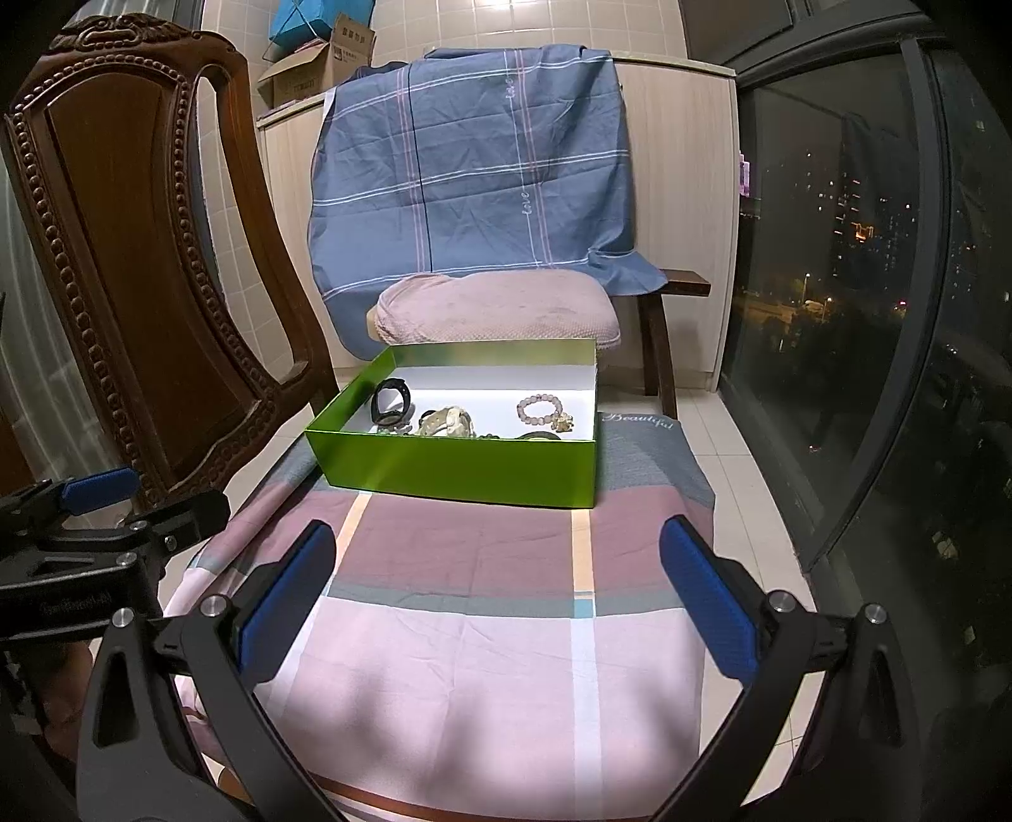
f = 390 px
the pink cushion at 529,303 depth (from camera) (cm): 57.5
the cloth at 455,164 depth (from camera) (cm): 92.5
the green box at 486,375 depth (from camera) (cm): 49.8
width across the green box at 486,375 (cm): 30.2
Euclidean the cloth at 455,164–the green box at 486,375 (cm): 77.8
